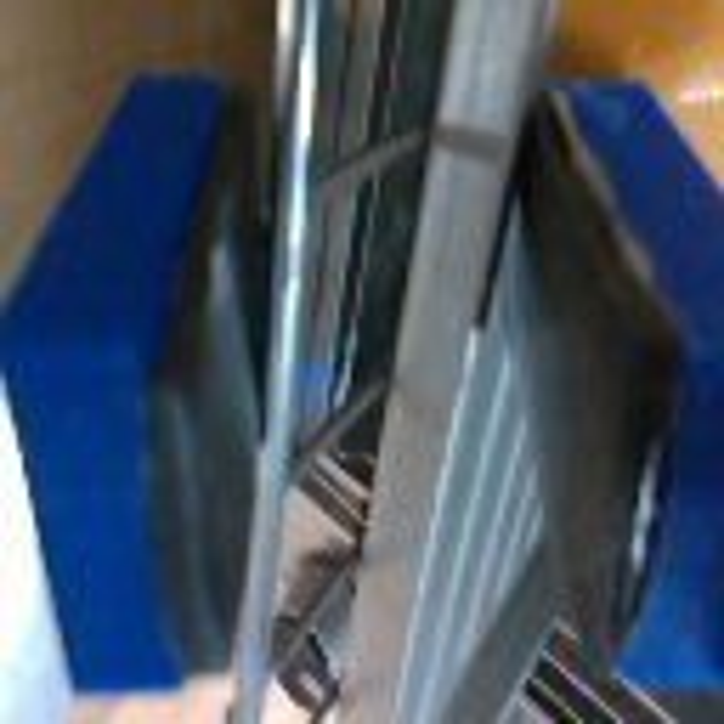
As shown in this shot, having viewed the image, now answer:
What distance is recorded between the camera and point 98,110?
0.540ft

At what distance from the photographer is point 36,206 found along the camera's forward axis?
0.16 m

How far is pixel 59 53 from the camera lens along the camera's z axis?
0.495 ft

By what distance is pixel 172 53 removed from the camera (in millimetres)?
178

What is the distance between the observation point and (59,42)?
15.0 centimetres

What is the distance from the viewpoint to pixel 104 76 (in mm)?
163

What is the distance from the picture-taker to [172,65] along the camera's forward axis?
179 mm

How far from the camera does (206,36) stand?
18.6cm

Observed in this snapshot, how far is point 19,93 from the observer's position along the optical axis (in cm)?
14.6
